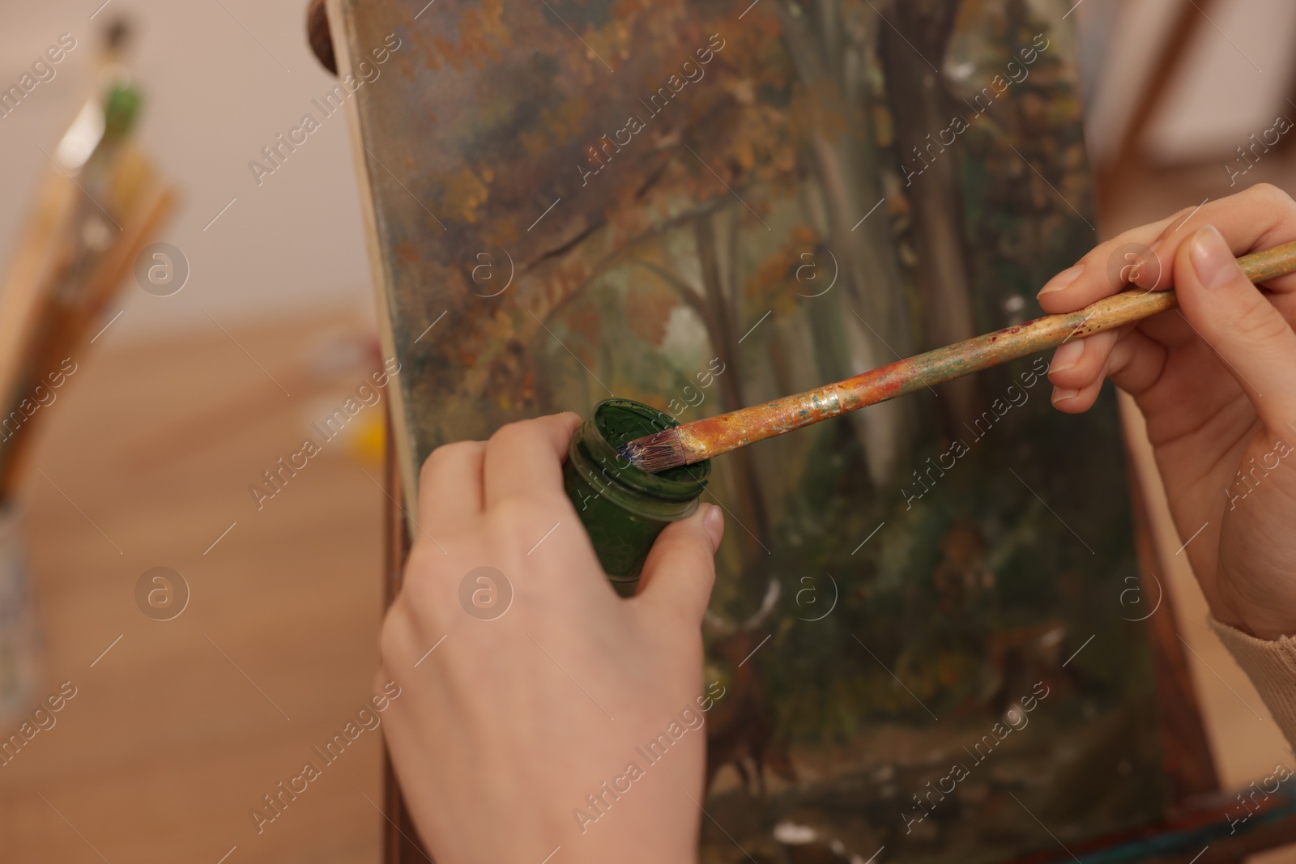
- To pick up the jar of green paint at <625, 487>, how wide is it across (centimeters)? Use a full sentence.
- For the jar of green paint at <625, 487>, the width is 3.8 cm.
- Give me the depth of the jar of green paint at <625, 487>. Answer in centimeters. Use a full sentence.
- The camera sees the jar of green paint at <625, 487> at a depth of 27.9 cm.
